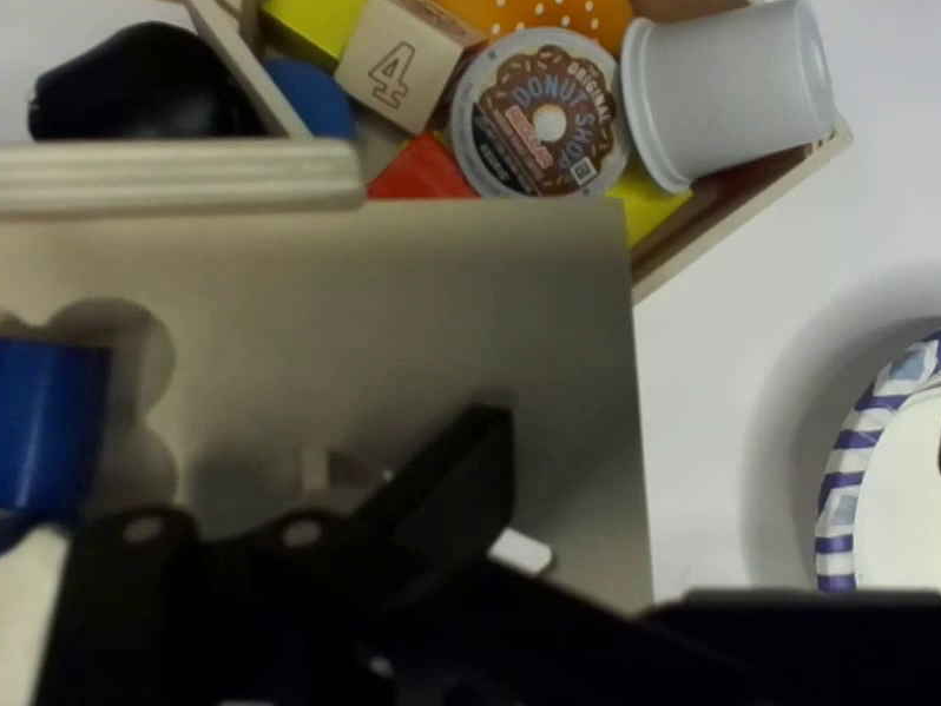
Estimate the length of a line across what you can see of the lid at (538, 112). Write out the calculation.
True span ≈ 4.5 cm
Opposite edges: (452, 112), (620, 112)
Apparent span = 620 − 452 = 168 px
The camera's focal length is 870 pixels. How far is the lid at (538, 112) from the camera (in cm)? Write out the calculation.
Depth = focal length × true span ÷ apparent span = 870 × 4.5 ÷ 168 = 23.3 cm
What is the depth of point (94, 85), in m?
0.216
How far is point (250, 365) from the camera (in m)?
0.139
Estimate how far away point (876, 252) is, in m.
0.319
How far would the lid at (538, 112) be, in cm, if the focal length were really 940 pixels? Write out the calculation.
Depth = focal length × true span ÷ apparent span = 940 × 4.5 ÷ 168 = 25.2 cm
